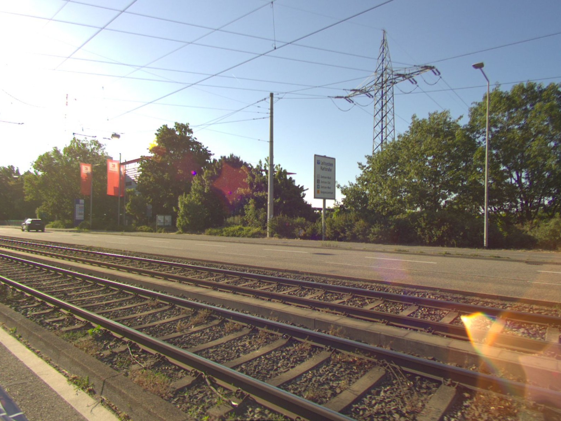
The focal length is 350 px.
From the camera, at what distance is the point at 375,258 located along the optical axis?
14608 mm

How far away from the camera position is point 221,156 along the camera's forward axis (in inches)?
1605

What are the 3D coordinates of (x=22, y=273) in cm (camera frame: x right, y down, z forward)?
(-778, 184, 1025)

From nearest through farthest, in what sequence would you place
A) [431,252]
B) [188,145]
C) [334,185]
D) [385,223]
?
1. [431,252]
2. [385,223]
3. [334,185]
4. [188,145]

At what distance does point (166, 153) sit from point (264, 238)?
24174 millimetres

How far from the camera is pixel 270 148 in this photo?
28.2 m

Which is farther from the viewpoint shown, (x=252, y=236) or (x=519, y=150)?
(x=252, y=236)

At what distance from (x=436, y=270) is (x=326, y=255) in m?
5.81

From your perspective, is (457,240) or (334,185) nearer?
(457,240)

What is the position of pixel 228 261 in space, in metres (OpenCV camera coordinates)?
(-1.91, 1.80, 12.74)

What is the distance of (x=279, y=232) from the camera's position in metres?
27.5

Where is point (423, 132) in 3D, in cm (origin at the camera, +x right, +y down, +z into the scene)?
(1057, -563, 2632)

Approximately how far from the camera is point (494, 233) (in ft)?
62.2

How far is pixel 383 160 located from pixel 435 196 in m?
5.38

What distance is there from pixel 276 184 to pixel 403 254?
1895 centimetres

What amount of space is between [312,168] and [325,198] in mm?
2519

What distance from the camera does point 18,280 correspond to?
875 cm

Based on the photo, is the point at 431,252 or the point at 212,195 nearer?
the point at 431,252

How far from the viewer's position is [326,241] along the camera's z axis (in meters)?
24.1

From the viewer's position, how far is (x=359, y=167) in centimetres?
3086

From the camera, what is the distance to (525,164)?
22155mm

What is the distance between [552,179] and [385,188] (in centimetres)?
947

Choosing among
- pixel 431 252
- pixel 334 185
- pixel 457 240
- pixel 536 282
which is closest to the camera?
pixel 536 282
